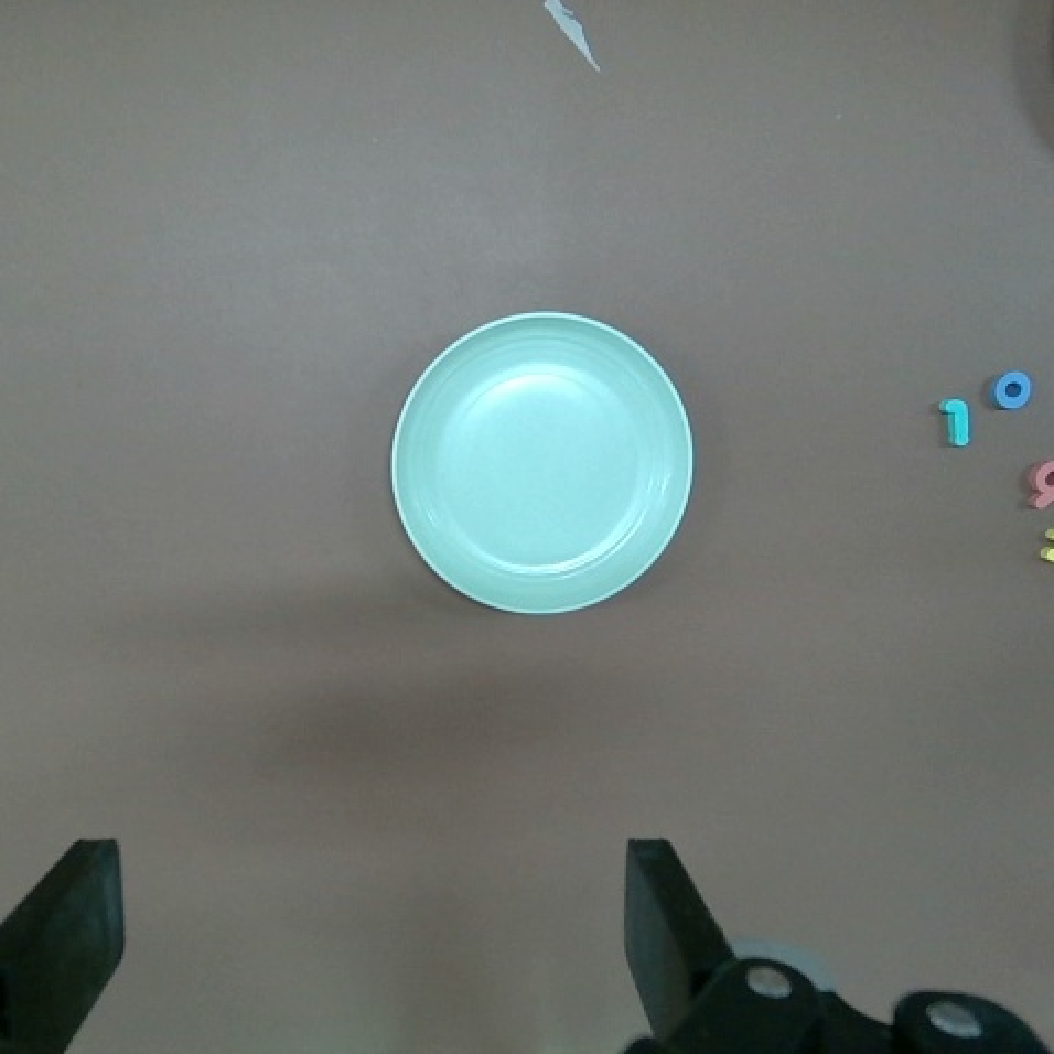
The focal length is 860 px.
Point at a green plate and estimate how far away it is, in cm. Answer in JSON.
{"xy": [543, 437], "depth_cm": 57.5}
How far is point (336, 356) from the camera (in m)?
0.569
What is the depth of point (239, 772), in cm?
61.2
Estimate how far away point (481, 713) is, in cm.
61.0
